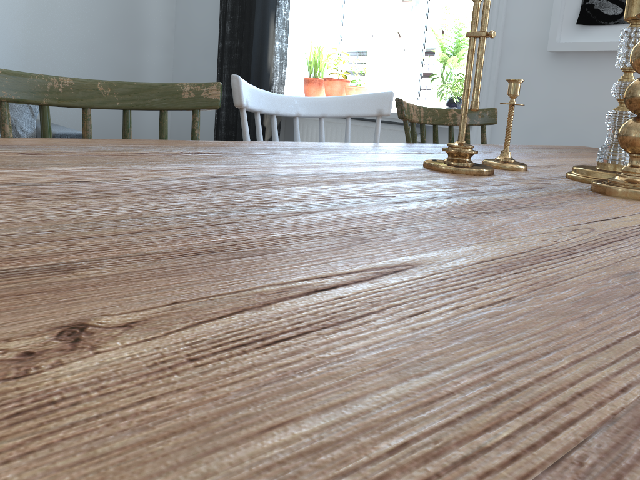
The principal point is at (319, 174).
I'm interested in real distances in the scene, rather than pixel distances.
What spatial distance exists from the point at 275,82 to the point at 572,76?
1.81m

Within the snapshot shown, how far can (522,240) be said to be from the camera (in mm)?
433

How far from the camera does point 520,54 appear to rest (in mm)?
2362

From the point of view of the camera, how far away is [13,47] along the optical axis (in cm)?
404

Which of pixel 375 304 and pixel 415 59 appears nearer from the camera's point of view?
pixel 375 304

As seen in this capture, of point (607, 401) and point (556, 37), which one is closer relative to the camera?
point (607, 401)

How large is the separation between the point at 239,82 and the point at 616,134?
0.66m

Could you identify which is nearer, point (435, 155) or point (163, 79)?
point (435, 155)

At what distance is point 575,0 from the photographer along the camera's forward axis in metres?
2.18

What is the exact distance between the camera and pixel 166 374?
19 cm

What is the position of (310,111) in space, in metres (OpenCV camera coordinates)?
(-0.02, -0.15, 1.29)

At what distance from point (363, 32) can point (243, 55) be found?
0.83 m

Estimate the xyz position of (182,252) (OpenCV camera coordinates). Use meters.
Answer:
(-0.08, 0.05, 0.33)

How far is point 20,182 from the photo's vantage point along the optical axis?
1.64ft

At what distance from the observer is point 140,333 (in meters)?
0.22

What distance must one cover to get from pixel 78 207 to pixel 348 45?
3.58m

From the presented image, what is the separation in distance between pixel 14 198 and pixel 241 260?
9.0 inches

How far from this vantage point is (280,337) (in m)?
0.22

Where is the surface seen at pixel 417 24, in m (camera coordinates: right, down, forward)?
(0.60, -0.92, 3.36)

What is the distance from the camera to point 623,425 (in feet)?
0.57

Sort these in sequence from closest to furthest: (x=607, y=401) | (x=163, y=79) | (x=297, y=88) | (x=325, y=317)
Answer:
1. (x=607, y=401)
2. (x=325, y=317)
3. (x=297, y=88)
4. (x=163, y=79)

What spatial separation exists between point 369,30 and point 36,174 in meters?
3.36

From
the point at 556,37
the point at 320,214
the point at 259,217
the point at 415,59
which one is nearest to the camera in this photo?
the point at 259,217
